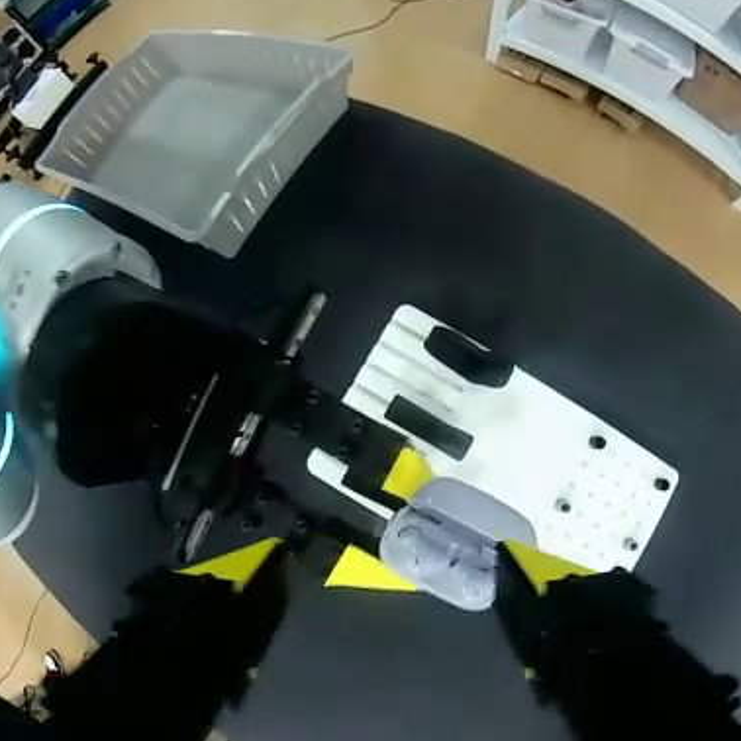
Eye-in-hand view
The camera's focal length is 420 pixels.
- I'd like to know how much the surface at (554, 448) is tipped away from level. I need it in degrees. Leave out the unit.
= 0
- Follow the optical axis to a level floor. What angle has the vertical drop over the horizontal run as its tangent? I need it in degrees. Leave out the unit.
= 79
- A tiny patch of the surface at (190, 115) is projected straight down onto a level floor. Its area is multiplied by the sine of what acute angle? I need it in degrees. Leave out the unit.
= 89
